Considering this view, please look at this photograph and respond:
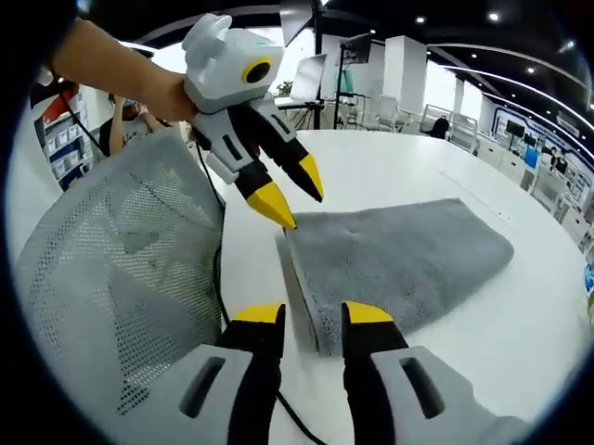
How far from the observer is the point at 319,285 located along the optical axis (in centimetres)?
18.3

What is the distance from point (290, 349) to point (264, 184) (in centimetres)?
14.6

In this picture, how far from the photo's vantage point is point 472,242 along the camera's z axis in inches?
9.52

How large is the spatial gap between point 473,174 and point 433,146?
0.313 m

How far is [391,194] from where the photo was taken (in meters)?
0.355

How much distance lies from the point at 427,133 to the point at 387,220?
2815 mm

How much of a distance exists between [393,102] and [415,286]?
3616 millimetres

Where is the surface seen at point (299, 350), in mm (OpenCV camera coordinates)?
(-7, 116, 140)

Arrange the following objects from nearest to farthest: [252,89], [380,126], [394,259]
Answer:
1. [252,89]
2. [394,259]
3. [380,126]

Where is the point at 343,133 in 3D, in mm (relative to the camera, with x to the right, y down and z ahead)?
(146, -332, 736)

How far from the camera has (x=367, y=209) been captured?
308 mm

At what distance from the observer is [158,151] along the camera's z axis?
0.672ft

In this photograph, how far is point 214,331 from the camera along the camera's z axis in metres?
0.155

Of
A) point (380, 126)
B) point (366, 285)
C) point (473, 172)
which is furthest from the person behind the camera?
point (380, 126)

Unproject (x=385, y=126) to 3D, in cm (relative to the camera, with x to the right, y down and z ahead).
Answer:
(131.5, -151.5, 289.0)

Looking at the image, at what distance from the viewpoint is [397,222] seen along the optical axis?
279 millimetres

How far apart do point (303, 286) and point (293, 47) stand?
4.427 feet

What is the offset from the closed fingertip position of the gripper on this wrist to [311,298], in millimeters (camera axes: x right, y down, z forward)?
(-8, 20, 41)

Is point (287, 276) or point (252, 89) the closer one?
point (252, 89)

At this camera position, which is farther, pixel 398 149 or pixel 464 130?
pixel 464 130

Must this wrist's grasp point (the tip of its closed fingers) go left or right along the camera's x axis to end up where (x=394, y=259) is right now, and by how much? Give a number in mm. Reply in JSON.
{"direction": "right", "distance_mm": 96}

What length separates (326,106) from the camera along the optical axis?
2032mm

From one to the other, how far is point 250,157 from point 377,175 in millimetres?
335

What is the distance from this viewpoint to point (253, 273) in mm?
209

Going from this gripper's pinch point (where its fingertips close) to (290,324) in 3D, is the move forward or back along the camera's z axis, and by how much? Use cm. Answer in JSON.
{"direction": "forward", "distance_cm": 3.4}

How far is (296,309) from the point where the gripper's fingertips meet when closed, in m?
0.063

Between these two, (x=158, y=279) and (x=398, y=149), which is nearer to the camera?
(x=158, y=279)
